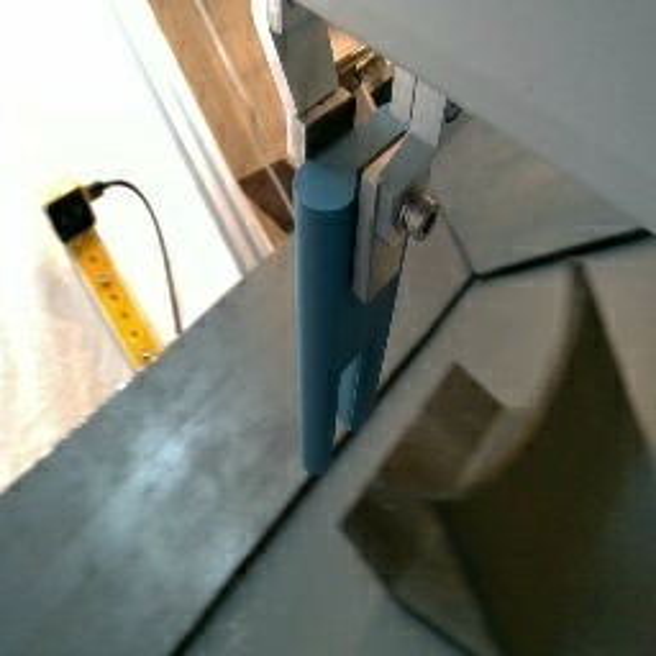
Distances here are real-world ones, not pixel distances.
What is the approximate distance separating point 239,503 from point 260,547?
34 mm

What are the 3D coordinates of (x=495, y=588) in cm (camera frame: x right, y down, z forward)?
(6.3, 6.9, 14.3)

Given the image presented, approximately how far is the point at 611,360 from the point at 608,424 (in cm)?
2.3

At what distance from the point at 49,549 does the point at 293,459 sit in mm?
214

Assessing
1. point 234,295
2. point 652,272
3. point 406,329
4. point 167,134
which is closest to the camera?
point 652,272

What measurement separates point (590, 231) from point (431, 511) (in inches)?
12.34

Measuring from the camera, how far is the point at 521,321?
13.48 inches

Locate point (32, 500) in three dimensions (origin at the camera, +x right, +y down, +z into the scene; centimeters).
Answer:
(-26.2, 11.6, 36.1)

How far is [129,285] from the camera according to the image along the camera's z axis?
51.8 cm

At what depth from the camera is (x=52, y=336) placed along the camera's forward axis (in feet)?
1.530

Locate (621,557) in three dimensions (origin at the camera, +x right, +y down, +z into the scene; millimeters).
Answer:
(124, 70, 164)

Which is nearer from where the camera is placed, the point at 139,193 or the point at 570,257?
the point at 570,257

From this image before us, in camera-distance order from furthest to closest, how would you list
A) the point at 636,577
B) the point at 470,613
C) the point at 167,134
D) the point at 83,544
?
the point at 167,134 → the point at 83,544 → the point at 470,613 → the point at 636,577

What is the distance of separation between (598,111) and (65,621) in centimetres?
39.8

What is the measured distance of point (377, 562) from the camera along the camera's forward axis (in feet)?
0.722

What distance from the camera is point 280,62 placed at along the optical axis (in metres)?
0.106

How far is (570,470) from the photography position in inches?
6.64

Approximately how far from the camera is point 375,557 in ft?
0.725

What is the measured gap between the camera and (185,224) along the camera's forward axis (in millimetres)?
553

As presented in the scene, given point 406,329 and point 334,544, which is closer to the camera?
point 334,544

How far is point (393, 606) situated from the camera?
21.7 cm

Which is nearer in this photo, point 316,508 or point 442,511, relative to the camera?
point 442,511

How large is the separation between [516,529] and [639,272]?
229 millimetres
